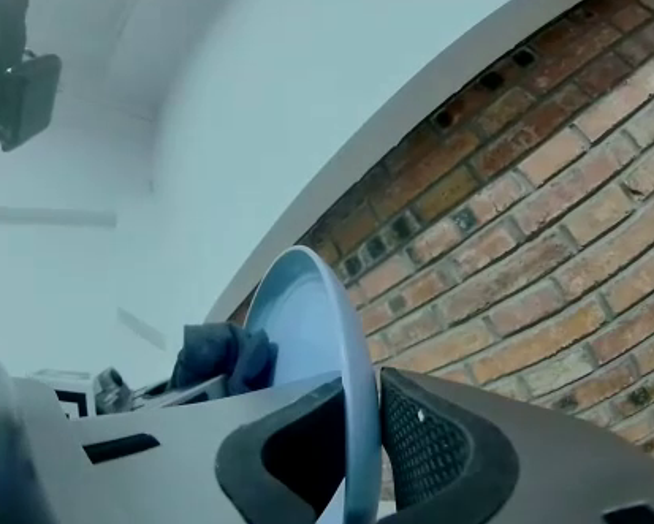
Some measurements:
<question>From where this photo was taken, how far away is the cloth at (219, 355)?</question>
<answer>21.3 cm</answer>
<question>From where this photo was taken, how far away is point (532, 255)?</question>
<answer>27.9 cm</answer>
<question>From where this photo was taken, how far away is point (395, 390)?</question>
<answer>8.6 cm</answer>
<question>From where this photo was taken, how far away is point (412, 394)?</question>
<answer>7.7 cm</answer>
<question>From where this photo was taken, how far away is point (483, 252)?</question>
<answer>33.0 cm</answer>
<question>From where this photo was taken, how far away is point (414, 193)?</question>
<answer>40.7 cm</answer>
